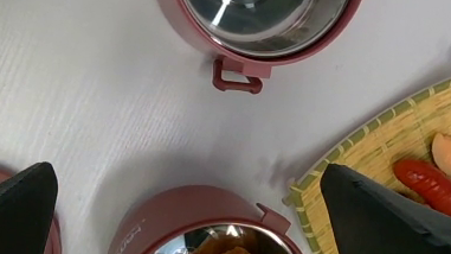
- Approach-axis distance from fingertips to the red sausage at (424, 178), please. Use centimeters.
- Roughly 14.1 centimeters.
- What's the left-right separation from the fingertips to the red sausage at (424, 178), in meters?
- That's 0.201 meters to the right.
